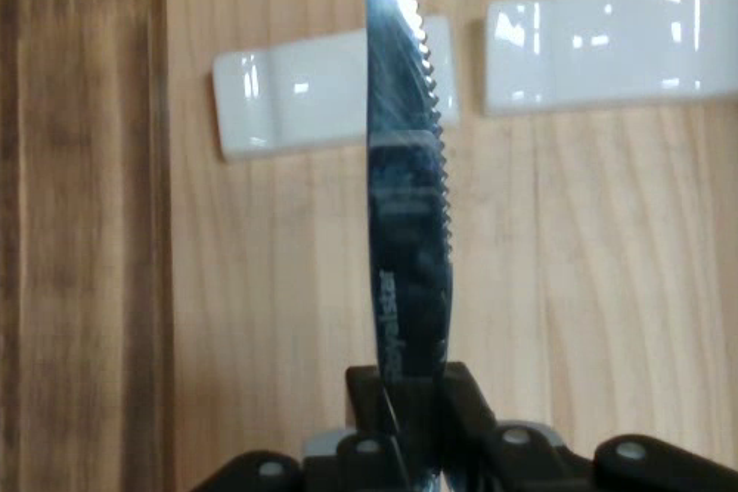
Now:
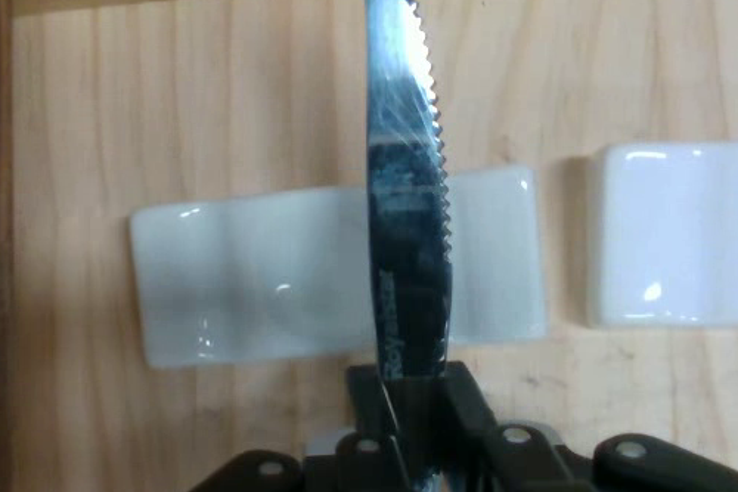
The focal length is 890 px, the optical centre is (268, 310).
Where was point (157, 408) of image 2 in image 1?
[227, 185]
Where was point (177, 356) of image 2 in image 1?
[241, 144]
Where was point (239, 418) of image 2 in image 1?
[278, 188]
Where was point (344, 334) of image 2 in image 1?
[341, 124]
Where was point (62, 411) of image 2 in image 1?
[168, 191]
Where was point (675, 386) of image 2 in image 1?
[536, 149]
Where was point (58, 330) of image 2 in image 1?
[165, 142]
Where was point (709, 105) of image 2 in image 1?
out of view
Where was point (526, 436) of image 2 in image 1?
on the gripper
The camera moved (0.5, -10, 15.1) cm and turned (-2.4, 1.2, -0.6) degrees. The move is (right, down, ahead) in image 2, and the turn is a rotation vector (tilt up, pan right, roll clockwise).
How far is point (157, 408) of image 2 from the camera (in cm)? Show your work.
Match in image 1: (227, 185)
Lens distortion: small
Without the rotation = (227, 185) rotated by (2.4, -1.2, 0.6) degrees = (209, 146)
Disparity in y = 146 - 408 = -262 px
Pixels from centre = 146 - 310 = -164 px
Depth = (focal length × move down - pixels from centre × move ahead) / disparity = (890 × (-10) - (-164) × 15.1) / (-262) = (-8900 - (-2476.4)) / (-262) = -6423.6 / (-262) = 24.5 cm
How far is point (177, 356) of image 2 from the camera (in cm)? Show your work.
Match in image 1: (241, 144)
Lens distortion: small
Without the rotation = (241, 144) rotated by (2.4, -1.2, 0.6) degrees = (224, 105)
Disparity in y = 105 - 356 = -251 px
Pixels from centre = 105 - 310 = -205 px
Depth = (focal length × move down - pixels from centre × move ahead) / disparity = (890 × (-10) - (-205) × 15.1) / (-251) = (-8900 - (-3095.5)) / (-251) = -5804.5 / (-251) = 23.1 cm
